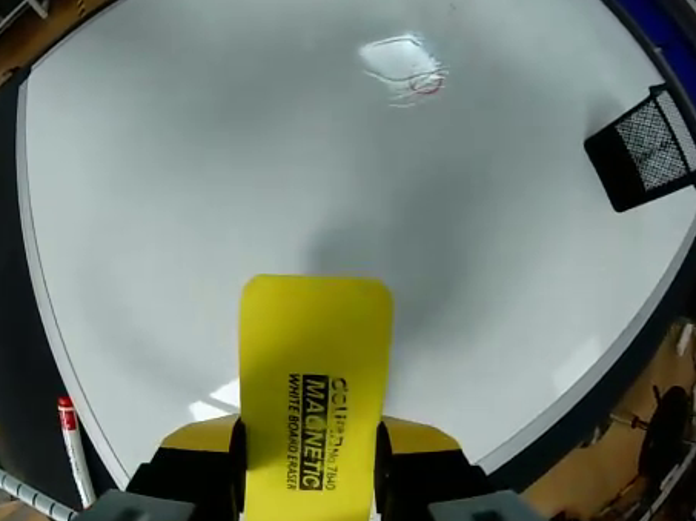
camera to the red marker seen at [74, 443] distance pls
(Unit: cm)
The red marker seen at [74, 443] lies at roughly 15.2 cm from the camera.
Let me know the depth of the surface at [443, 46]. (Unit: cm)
The surface at [443, 46] lies at roughly 22.4 cm from the camera.
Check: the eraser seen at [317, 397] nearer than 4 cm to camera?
No.
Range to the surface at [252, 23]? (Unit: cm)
The distance between the lens and the surface at [252, 23] is 21.6 cm.
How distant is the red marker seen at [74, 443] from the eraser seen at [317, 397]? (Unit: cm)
Measured in 3D, the distance from the eraser seen at [317, 397] to the red marker seen at [74, 443] is 23.2 cm.
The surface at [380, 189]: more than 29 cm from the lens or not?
No.
